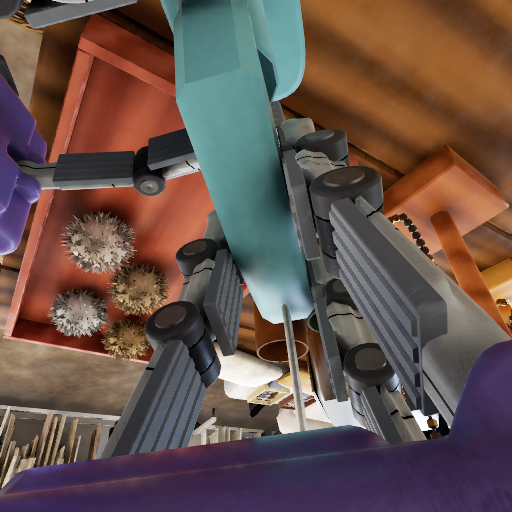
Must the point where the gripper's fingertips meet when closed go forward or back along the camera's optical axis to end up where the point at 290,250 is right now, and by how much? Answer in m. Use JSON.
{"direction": "back", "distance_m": 0.022}

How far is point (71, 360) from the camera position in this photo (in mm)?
3215

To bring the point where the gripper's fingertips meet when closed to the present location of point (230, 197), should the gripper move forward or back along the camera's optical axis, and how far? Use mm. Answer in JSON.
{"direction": "back", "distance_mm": 34}

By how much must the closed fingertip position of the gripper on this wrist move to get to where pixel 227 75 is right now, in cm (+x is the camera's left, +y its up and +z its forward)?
(1.2, 3.8, -5.3)

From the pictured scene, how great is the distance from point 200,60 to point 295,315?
100 millimetres

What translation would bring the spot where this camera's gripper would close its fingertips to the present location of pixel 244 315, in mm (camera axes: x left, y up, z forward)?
(25, -106, 515)

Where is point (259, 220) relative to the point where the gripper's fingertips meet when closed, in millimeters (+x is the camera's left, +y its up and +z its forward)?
(4, 6, -30)

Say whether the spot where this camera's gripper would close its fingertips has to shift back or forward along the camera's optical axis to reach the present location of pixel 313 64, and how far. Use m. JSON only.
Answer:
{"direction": "forward", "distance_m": 0.190}

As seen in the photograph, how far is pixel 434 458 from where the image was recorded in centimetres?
2.9

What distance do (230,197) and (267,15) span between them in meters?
0.145

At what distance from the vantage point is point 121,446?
0.073 meters

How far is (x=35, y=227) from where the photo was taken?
1.358 feet

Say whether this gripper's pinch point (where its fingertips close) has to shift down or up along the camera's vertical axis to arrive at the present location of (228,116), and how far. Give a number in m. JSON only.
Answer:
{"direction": "up", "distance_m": 0.030}

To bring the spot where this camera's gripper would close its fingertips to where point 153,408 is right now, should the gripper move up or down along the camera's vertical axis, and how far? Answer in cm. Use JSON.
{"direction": "down", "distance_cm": 3.6}

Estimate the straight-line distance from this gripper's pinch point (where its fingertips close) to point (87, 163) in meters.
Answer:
0.102

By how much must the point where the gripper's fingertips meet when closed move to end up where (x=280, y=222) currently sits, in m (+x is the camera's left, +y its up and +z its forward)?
(-0.002, 0.005, -0.029)

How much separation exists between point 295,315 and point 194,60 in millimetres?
101

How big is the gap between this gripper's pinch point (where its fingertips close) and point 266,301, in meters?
0.022

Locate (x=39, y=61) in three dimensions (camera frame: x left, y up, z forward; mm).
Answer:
(180, 162, 326)

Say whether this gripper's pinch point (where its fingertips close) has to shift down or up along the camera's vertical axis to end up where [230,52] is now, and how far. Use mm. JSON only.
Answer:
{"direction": "up", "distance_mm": 45}
